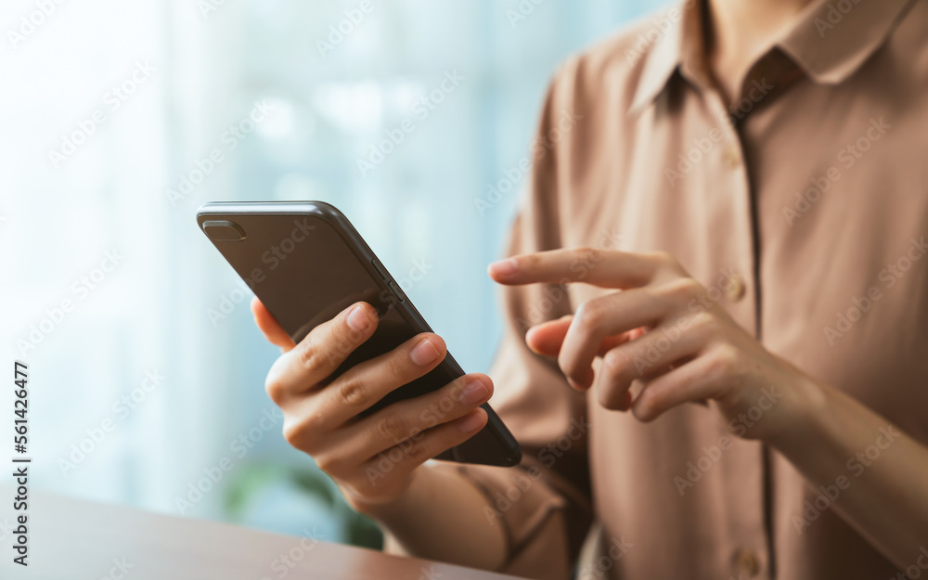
How far into the scene is the black smartphone at (x=328, y=285), counting from the camera (mm)? Use a full sentence.
=> From the viewpoint of this photo, the black smartphone at (x=328, y=285) is 352 millimetres away.
Can you tell how far pixel (x=729, y=458) is from the camera (mm)? Use a full sentence.
=> The range from the camera to pixel (x=729, y=458) is 492 millimetres.
Camera distance of pixel (x=788, y=96) (mm)? Use a full sentence.
=> From the viewpoint of this photo, pixel (x=788, y=96) is 490 millimetres away.
